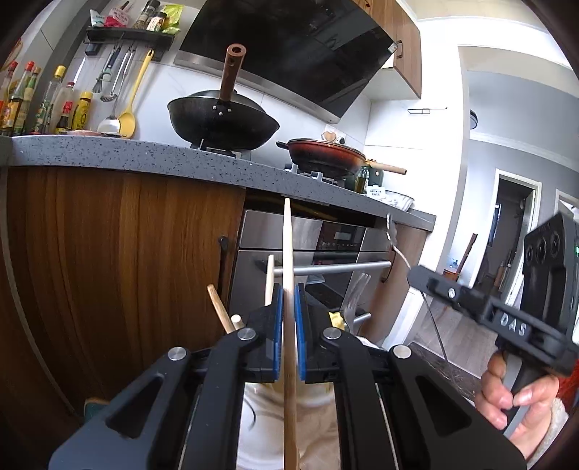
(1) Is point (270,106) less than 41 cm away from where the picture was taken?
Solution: nope
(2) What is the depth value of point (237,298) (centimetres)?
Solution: about 44 cm
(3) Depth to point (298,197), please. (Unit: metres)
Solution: about 0.43 m
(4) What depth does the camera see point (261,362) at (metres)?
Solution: about 0.07 m
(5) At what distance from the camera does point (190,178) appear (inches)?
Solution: about 13 in
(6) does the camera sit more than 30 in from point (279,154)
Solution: yep
